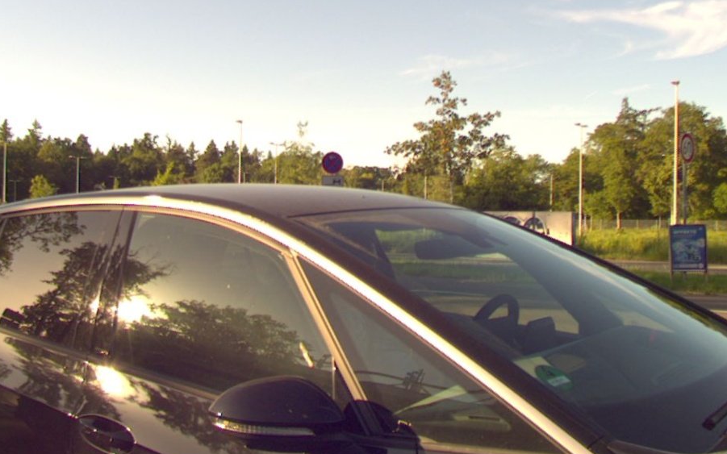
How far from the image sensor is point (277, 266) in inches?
120

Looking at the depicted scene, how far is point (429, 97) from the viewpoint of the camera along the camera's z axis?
29773mm

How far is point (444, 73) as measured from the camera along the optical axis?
29343 millimetres

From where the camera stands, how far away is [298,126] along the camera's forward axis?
55625mm

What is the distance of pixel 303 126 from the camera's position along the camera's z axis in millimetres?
55718

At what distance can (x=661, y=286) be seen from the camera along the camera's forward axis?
2.78 meters

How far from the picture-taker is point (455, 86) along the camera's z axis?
29.0 m

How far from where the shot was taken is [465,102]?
98.0 ft
